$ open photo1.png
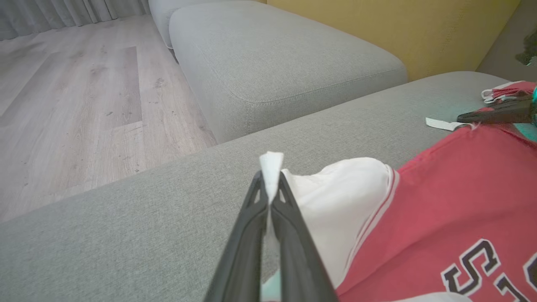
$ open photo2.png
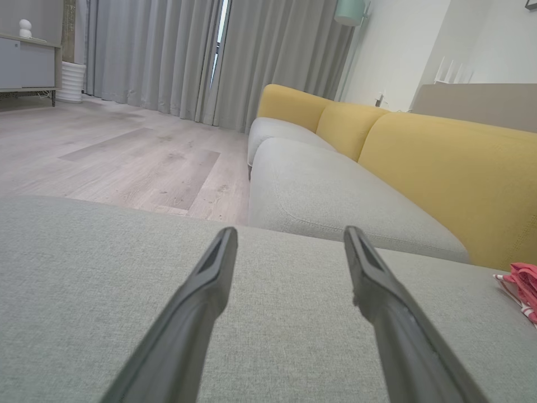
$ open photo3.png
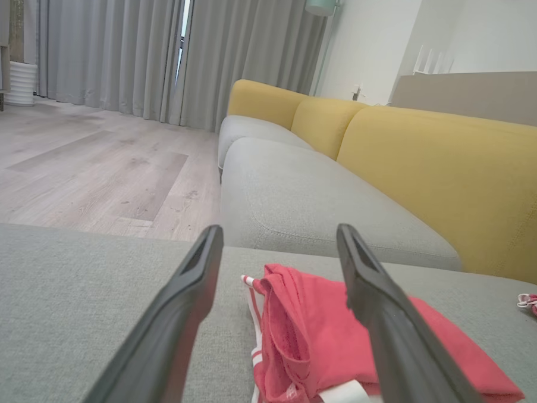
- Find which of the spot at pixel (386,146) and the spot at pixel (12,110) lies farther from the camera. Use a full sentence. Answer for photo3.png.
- When the spot at pixel (386,146) and the spot at pixel (12,110) are compared by camera distance, the farther is the spot at pixel (12,110).
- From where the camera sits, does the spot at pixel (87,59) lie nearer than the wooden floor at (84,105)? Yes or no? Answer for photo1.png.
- no
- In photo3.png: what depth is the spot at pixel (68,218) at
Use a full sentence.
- The spot at pixel (68,218) is at a depth of 1055 millimeters.
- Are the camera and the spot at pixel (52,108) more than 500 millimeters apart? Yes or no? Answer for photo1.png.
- yes
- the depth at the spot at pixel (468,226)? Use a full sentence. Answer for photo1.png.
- The camera is separated from the spot at pixel (468,226) by 179 millimeters.
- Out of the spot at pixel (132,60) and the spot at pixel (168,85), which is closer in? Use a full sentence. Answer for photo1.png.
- For the spot at pixel (132,60) versus the spot at pixel (168,85), closer to the camera is the spot at pixel (168,85).
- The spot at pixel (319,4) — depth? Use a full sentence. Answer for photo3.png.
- The spot at pixel (319,4) lies at roughly 2781 millimeters from the camera.
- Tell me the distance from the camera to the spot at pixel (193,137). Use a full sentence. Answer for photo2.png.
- Measured from the camera, the spot at pixel (193,137) is 2634 millimeters away.
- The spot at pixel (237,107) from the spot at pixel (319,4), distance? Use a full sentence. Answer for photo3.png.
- In the real scene, the spot at pixel (237,107) and the spot at pixel (319,4) are separated by 1288 millimeters, point to point.
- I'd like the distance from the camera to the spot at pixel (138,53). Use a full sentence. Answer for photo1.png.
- The spot at pixel (138,53) is at a depth of 1569 millimeters.
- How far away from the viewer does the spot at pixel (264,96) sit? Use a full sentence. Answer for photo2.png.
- Along the camera's viewing axis, the spot at pixel (264,96) is 2740 millimeters out.
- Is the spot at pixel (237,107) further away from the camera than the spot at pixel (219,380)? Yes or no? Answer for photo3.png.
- yes
